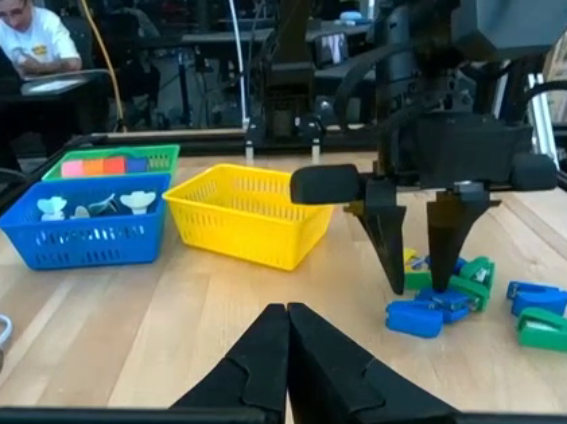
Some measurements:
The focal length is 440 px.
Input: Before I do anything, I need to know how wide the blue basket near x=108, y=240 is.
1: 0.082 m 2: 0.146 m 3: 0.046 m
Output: 2
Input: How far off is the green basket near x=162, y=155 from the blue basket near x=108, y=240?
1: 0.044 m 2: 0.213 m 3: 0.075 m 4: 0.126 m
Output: 2
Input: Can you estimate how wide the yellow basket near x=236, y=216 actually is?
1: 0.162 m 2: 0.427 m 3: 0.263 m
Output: 1
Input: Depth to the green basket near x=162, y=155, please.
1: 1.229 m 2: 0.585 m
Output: 2
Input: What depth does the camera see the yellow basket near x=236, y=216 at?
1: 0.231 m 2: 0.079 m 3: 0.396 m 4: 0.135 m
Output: 3
